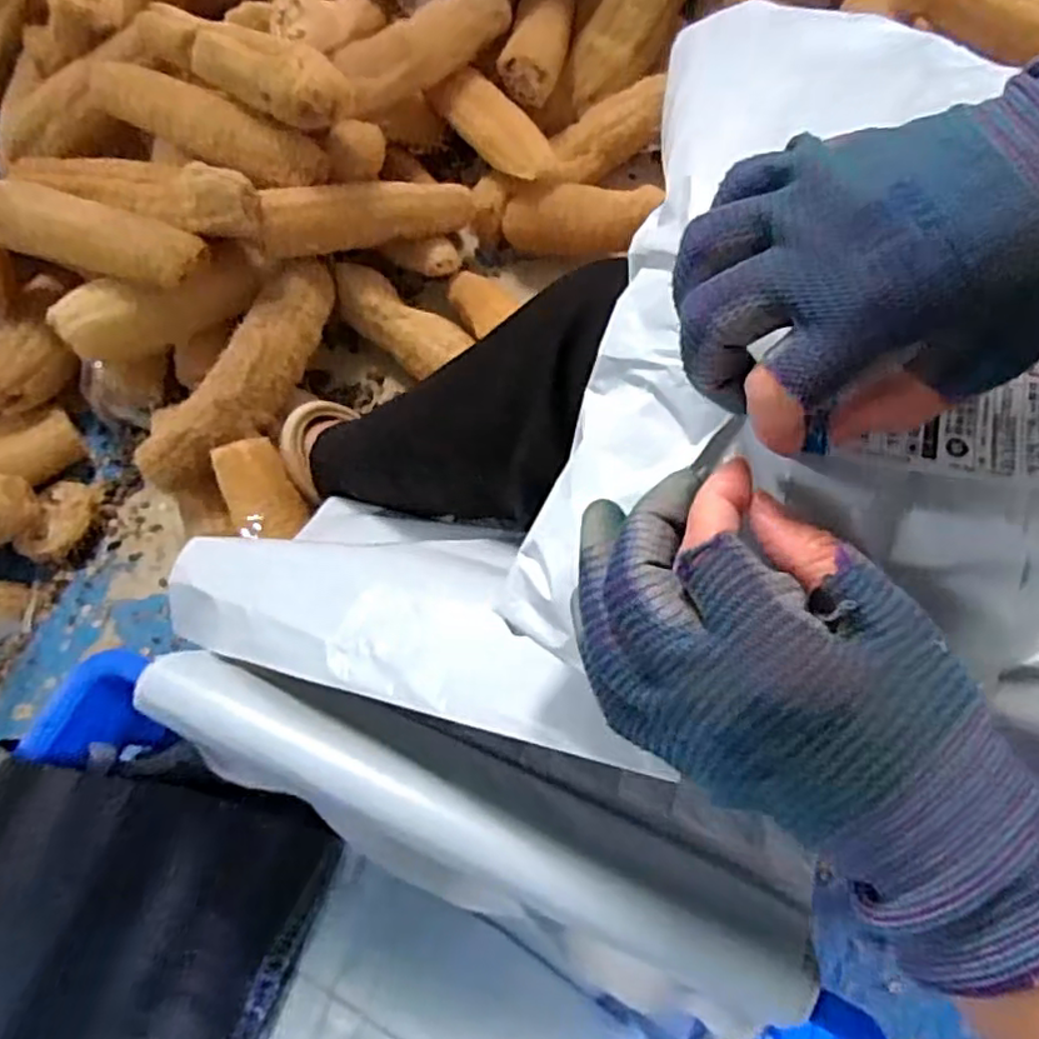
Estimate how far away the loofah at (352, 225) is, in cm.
76.5
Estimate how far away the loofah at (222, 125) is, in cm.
74.2
